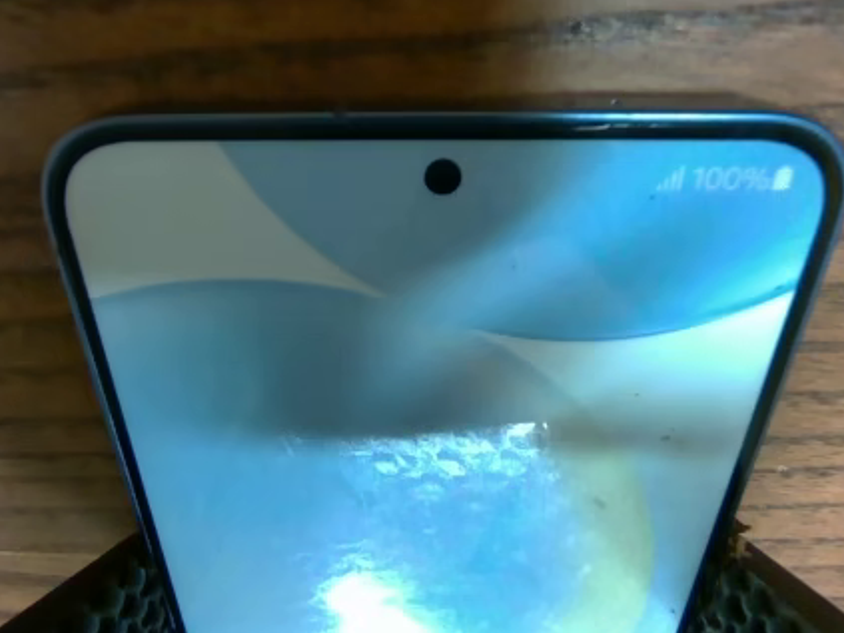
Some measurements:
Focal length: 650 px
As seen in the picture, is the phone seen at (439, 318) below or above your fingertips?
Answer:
above
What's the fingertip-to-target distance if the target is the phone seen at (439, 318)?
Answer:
43 mm
